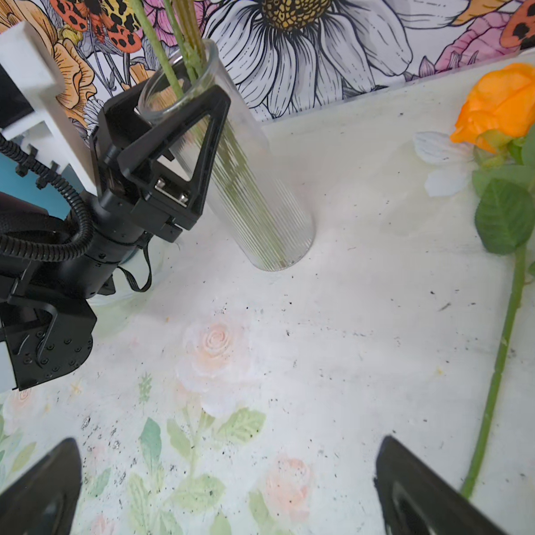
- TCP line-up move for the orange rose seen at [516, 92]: 228 mm right; 106 mm up
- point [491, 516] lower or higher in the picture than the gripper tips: lower
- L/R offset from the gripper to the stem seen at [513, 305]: 211 mm right
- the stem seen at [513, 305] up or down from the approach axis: down
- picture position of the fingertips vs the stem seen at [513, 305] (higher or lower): lower
